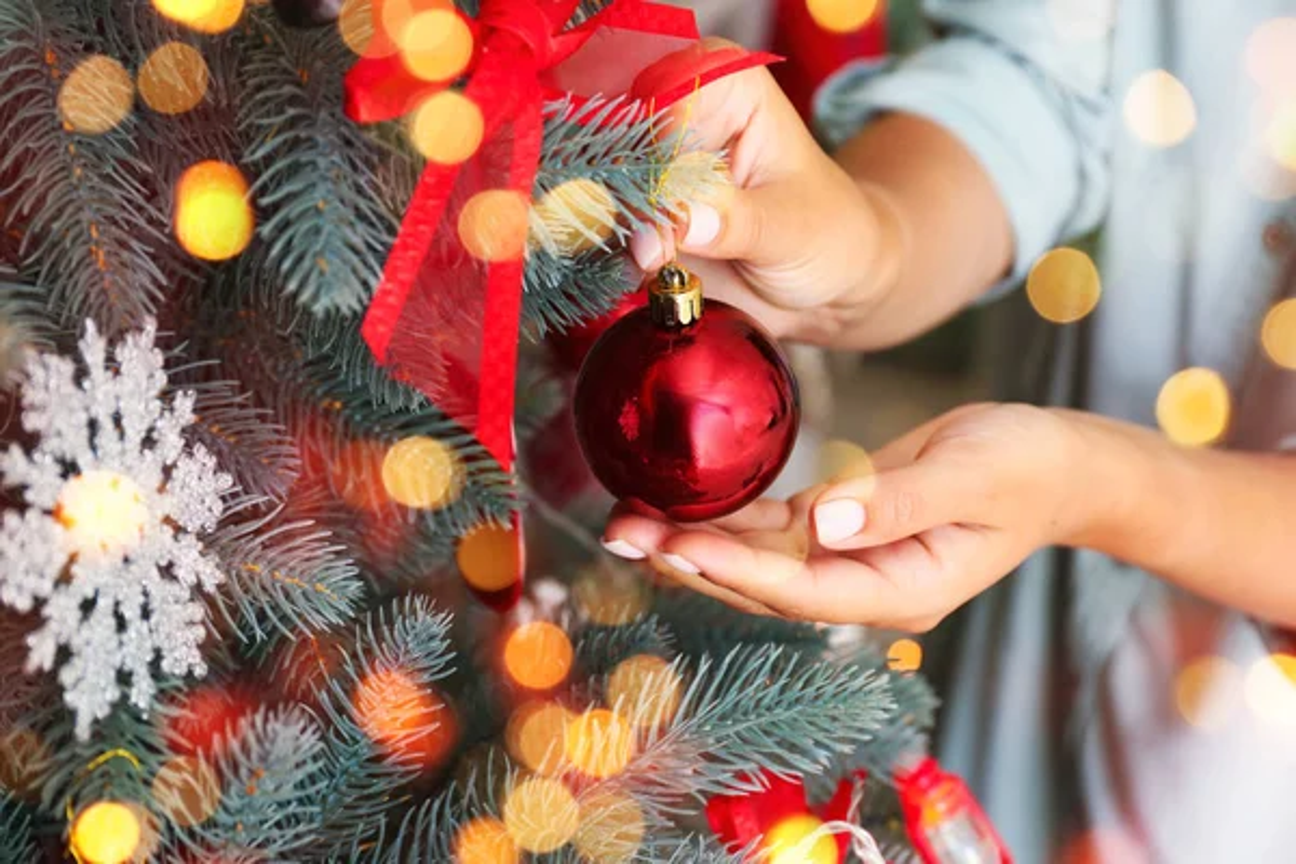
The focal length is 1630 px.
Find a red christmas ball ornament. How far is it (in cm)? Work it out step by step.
Location: (685, 405)
Edge pixels: (657, 277), (713, 517)
Apparent size = √((713 − 657)² + (517 − 277)²) = 246 px
Real size ≈ 6.8 cm
Distance = focal length × real size ÷ apparent size = 1630 × 6.8 ÷ 246 = 45.1 cm
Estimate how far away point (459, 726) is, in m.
0.505
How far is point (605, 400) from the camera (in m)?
0.454
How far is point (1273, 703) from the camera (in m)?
0.665
